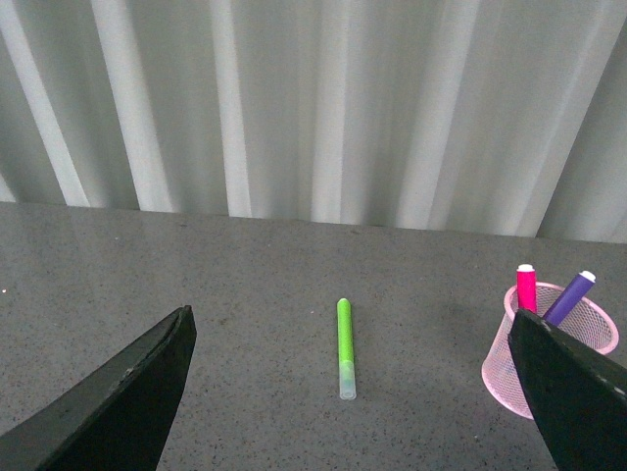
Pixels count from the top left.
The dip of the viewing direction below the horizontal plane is 31 degrees.
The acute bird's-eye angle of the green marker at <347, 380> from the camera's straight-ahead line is 1 degree.
